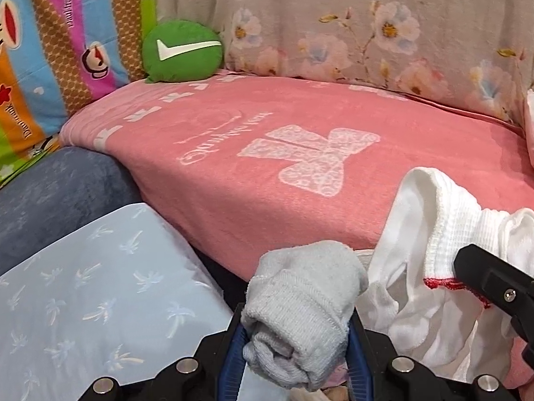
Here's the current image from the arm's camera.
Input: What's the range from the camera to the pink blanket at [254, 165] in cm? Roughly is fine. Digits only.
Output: 49
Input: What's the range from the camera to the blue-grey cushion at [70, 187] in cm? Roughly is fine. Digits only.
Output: 57
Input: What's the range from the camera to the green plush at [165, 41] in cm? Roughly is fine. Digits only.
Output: 90
